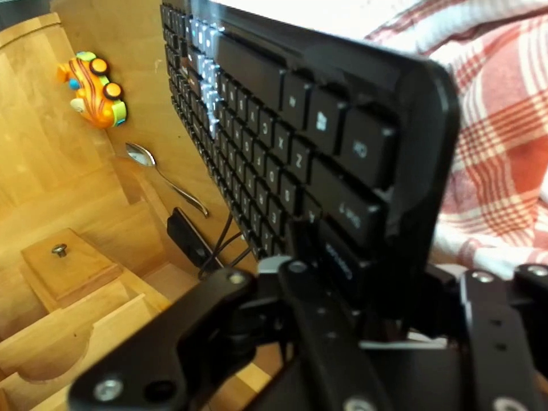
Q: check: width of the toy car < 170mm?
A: Yep.
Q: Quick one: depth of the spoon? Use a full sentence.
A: Seen from the camera, the spoon lies at a depth of 706mm.
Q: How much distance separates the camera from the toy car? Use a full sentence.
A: The toy car has a depth from the camera of 661mm.
